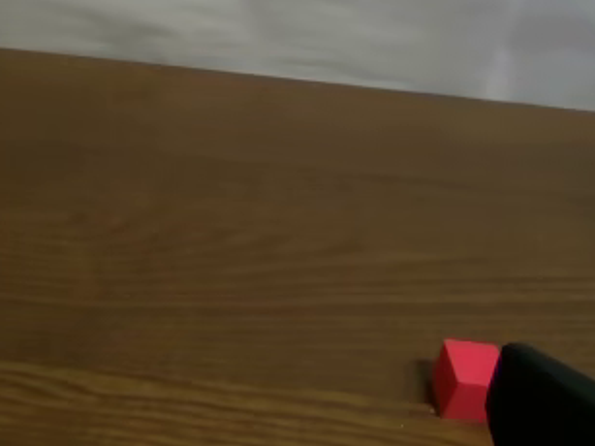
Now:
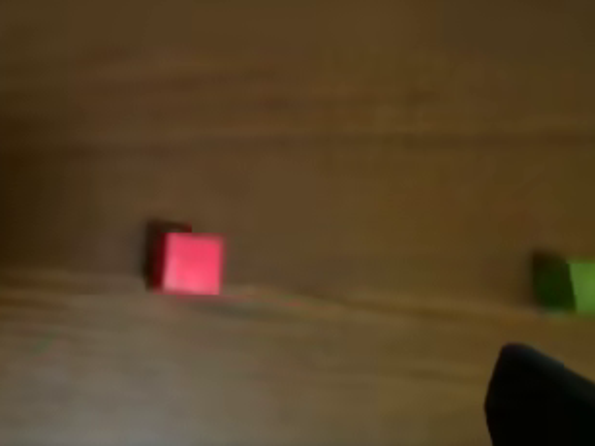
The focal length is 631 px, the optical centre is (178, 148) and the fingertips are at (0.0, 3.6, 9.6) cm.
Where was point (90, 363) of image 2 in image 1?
out of view
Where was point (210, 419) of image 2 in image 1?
out of view
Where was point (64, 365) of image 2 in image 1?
out of view
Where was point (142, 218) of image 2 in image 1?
[411, 358]
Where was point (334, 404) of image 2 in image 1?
out of view
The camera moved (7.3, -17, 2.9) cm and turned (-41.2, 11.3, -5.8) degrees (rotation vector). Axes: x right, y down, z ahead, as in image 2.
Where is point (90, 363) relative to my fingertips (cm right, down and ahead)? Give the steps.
Same point in image 1: out of view, so can't triangulate
Depth by eye ≈ 28.5 cm
Right of the camera = (x - centre x) * depth / focal length = (90 - 178) * 28.5 / 631 = -4.0 cm
Down from the camera = (y - centre y) * depth / focal length = (363 - 148) * 28.5 / 631 = 9.7 cm
Offset = (right, down, depth) - fingertips = (-4.0, 9.7, 28.5) - (0.0, 3.6, 9.6) = (-4.0, 6.1, 18.9) cm
Between the fingers? no
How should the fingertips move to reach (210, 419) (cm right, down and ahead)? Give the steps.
Same point in image 1: out of view, so can't triangulate
Depth by eye ≈ 29.1 cm
Right of the camera = (x - centre x) * depth / focal length = (210 - 178) * 29.1 / 631 = 1.5 cm
Down from the camera = (y - centre y) * depth / focal length = (419 - 148) * 29.1 / 631 = 12.5 cm
Offset = (right, down, depth) - fingertips = (1.5, 12.5, 29.1) - (0.0, 3.6, 9.6) = (1.5, 8.9, 19.5) cm
Between the fingers? no
